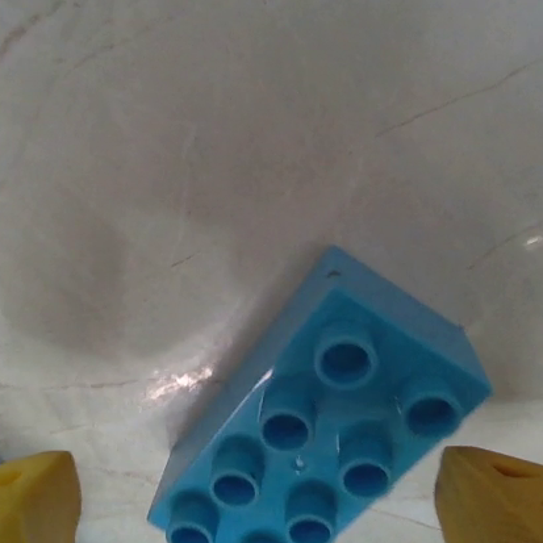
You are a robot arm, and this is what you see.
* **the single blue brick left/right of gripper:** right
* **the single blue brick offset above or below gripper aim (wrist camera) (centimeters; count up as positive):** 1
